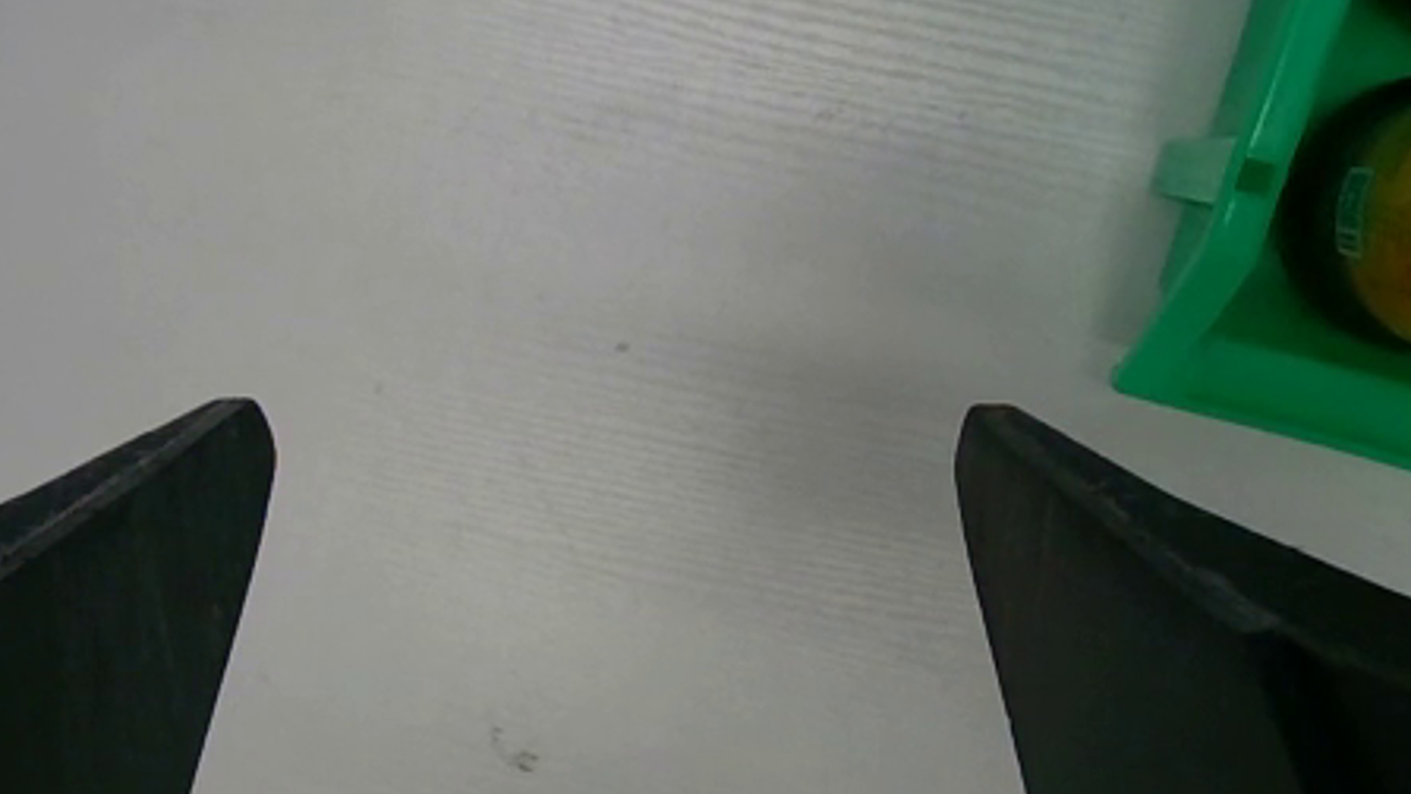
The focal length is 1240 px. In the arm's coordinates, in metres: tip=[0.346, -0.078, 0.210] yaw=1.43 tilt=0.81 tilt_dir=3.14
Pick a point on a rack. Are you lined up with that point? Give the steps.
Rack: pixel (1302, 20)
Going straight down, the gripper lands at: (739, 293)
Gap right in the image ≈ 0.115 m
Gap up in the image ≈ 0.063 m
Image right, in the arm's axes = (cos(yaw), sin(yaw)) = (cos(1.43), sin(1.43)) = (0.140, 0.990)
Image up, in the arm's axes = (-sin(yaw), cos(yaw)) = (-0.990, 0.140)
Move = gap right × image right + gap up × image up = 0.115 × (0.140, 0.990) + 0.063 × (-0.990, 0.140) = (-0.046, 0.123) m
Goal = tip + move = (0.346, -0.078) + (-0.046, 0.123) = (0.300, 0.045) m
Length of the move = √((-0.046)² + 0.123²) = 0.131 m
Lined up (within 0.02 m)? 0.131 ≥ 0.02, so no
